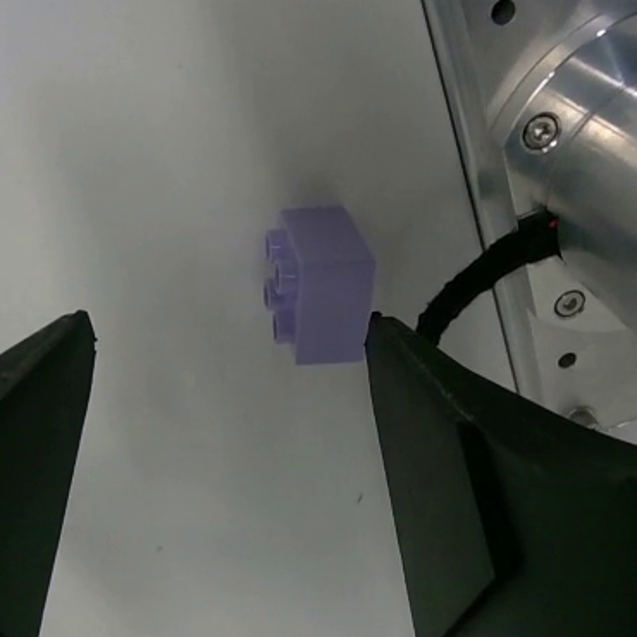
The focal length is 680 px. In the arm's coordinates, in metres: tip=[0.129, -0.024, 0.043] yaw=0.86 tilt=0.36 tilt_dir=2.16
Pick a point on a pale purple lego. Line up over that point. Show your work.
Pale purple lego: at (319, 284)
Where the gripper would land: (217, 229)
Offset right in the image ≈ 0.024 m
Offset up in the image ≈ 0.000 m
Image right, in the arm's axes = (cos(yaw), sin(yaw)) = (cos(0.86), sin(0.86)) = (0.652, 0.758)
Image up, in the arm's axes = (-sin(yaw), cos(yaw)) = (-0.758, 0.652)
Move = offset right × image right + offset up × image up = 0.024 × (0.652, 0.758) + 0.000 × (-0.758, 0.652) = (0.016, 0.018) m
New position = tip + move = (0.129, -0.024) + (0.016, 0.018) = (0.145, -0.006) m
Distance to move = √(0.016² + 0.018²) = 0.024 m
Lined up before moving (within 0.02 m)? 0.024 ≥ 0.02, so no
